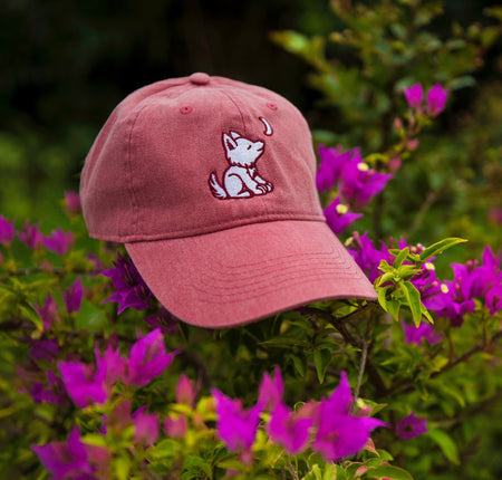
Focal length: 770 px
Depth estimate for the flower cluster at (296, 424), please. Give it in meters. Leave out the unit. 0.484
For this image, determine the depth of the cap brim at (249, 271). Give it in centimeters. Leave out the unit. 58.4
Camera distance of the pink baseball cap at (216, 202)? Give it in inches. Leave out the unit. 24.2
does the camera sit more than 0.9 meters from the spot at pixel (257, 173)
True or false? false
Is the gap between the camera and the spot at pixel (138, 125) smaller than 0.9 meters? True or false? true
